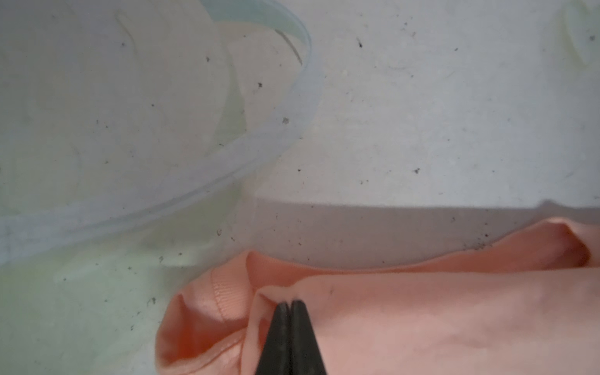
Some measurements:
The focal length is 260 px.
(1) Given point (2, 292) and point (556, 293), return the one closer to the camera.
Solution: point (2, 292)
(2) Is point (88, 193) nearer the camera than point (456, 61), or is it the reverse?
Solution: point (88, 193)
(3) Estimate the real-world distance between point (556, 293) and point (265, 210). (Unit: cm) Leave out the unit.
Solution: 14.3
